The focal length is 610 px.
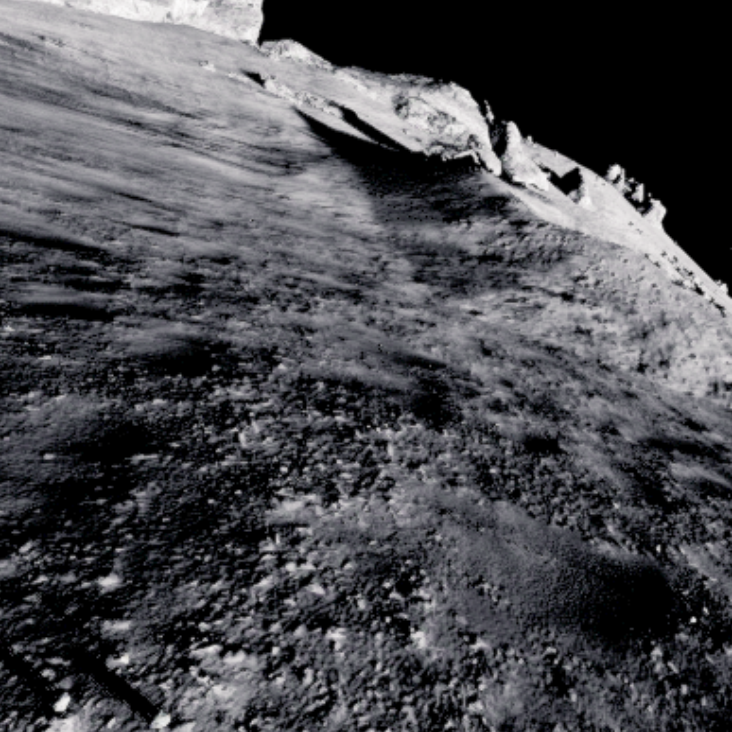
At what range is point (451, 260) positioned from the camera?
52.5 feet

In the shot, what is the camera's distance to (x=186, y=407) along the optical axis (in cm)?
361

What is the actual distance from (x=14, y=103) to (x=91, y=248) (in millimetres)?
9879

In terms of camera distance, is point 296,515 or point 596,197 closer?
point 296,515

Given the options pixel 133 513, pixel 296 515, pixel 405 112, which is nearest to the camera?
pixel 133 513

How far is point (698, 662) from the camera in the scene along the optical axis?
3.01m

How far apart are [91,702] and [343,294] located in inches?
302

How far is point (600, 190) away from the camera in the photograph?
2561 inches

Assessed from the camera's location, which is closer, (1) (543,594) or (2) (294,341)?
(1) (543,594)

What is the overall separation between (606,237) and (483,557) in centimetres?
5011

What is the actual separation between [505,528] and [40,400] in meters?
2.60

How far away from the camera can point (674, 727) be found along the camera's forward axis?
248cm

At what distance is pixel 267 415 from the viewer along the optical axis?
3.93 meters

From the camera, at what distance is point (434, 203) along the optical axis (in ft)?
70.2

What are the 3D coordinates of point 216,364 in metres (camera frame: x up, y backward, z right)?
(0.04, -4.47, -1.07)

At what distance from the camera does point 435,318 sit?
1019cm

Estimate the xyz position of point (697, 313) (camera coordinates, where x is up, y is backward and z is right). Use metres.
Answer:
(1.77, -19.29, 10.90)

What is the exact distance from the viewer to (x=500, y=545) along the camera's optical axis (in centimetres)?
342

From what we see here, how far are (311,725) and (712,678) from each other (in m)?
2.05

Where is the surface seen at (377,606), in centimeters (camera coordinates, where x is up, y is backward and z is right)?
(-92, -253, 5)

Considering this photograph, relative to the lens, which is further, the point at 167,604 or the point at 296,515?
the point at 296,515

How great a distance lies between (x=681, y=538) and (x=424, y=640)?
3.08 m

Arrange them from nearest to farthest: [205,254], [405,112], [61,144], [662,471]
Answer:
[662,471] → [205,254] → [61,144] → [405,112]
